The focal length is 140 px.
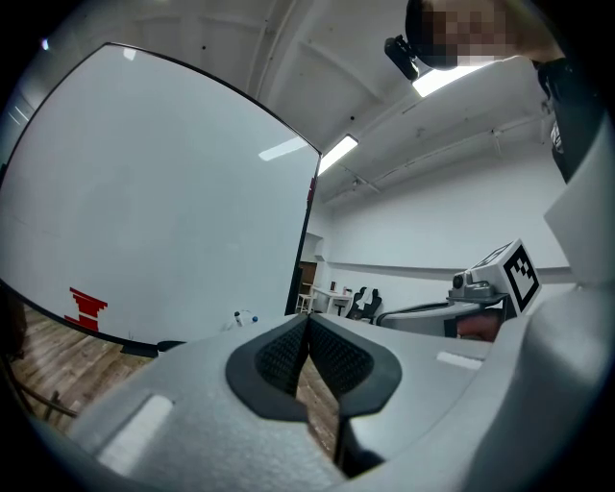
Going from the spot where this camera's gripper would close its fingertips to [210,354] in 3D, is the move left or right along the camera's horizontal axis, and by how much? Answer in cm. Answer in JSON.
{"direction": "left", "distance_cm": 5.2}

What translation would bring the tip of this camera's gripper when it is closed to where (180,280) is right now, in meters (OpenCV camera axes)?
(-0.341, 0.046, 0.193)

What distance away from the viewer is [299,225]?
57.7cm

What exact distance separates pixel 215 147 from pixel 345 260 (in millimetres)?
3274

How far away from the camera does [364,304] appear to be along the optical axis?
2314 millimetres

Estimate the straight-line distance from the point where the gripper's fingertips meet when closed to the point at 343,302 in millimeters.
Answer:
3008

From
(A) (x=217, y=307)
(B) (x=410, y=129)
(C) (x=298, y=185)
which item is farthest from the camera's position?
(B) (x=410, y=129)

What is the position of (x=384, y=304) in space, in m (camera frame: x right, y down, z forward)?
(1.328, 1.058, 2.194)

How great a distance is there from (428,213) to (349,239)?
178.8 centimetres

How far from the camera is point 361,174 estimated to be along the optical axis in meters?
2.697

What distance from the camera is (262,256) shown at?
0.471 metres

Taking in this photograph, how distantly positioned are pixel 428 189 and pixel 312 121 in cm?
222.9

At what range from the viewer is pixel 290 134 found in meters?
0.541

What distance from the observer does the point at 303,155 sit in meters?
0.591

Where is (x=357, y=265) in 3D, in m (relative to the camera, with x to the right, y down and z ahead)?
(1.094, 0.502, 2.999)

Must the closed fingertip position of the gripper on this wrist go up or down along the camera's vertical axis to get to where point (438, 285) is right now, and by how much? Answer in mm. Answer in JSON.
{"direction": "down", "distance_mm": 547}

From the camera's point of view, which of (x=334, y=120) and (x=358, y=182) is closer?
(x=334, y=120)

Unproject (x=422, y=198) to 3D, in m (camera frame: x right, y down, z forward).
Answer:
(1.926, -0.737, 1.995)

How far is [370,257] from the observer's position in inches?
106.77

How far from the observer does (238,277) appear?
16.33 inches

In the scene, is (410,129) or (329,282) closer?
(410,129)

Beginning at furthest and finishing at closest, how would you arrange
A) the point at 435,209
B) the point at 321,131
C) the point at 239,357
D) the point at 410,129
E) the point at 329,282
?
the point at 329,282, the point at 321,131, the point at 435,209, the point at 410,129, the point at 239,357

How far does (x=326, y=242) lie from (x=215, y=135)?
3.857m

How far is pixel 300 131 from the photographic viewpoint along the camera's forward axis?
223.9 centimetres

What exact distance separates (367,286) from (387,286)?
1.445 ft

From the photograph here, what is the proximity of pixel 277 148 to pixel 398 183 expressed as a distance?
2.861m

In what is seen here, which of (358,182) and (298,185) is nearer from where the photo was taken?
(298,185)
